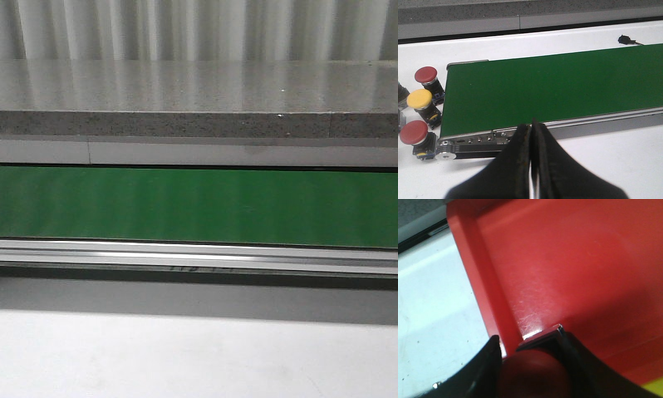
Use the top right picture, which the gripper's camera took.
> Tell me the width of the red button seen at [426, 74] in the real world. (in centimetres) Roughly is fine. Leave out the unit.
4
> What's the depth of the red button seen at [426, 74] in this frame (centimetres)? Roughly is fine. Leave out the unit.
37
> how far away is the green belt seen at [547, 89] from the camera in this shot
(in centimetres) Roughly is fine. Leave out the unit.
36
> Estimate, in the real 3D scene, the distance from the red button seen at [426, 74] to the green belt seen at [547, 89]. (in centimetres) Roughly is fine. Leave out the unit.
22
